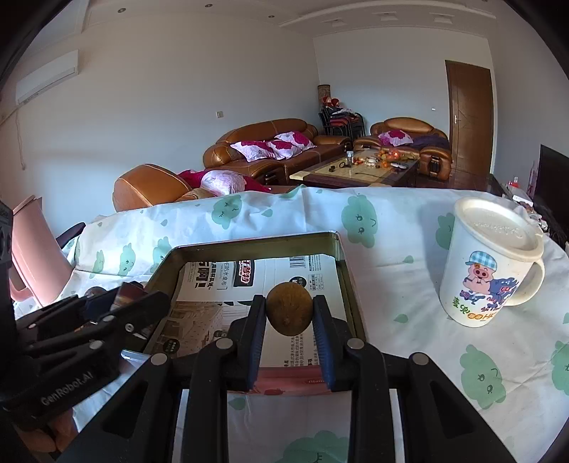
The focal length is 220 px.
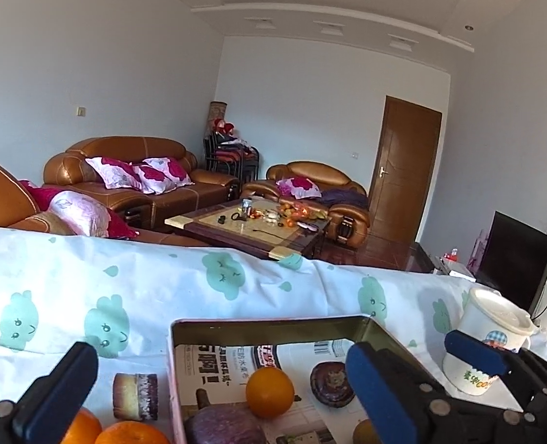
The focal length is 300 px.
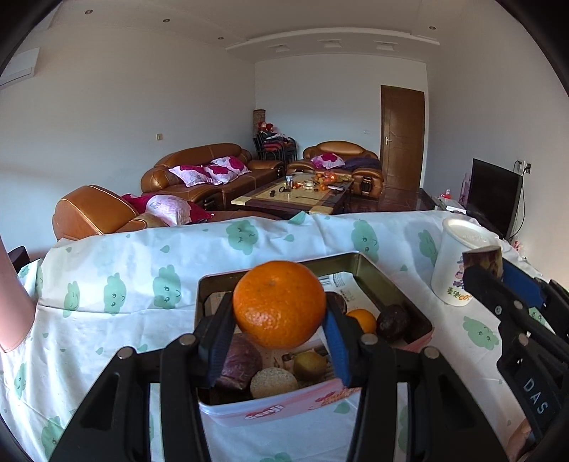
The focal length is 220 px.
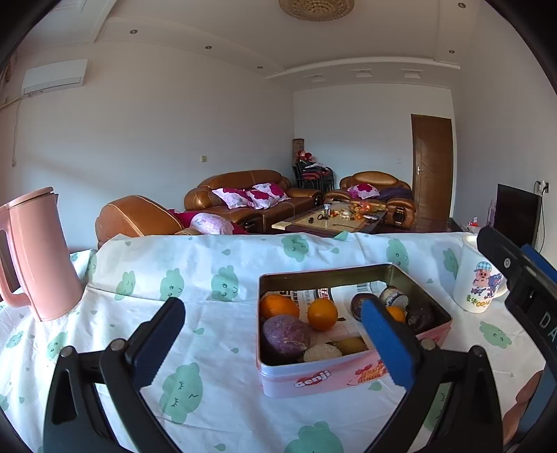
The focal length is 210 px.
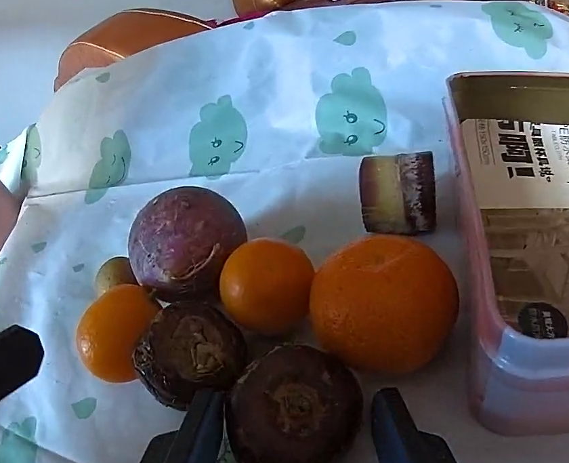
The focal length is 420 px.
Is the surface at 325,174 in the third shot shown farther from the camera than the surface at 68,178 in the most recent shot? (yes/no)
Yes.
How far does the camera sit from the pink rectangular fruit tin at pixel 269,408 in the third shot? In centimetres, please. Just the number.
11.5
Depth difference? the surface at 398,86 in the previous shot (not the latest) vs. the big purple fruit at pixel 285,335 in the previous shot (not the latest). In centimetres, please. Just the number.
272.2
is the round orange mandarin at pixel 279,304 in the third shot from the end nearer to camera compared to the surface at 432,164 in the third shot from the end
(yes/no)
Yes.
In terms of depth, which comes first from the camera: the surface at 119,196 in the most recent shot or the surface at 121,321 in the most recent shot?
surface at 121,321 in the most recent shot
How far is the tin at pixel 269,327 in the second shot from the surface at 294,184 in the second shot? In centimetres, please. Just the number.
345.8
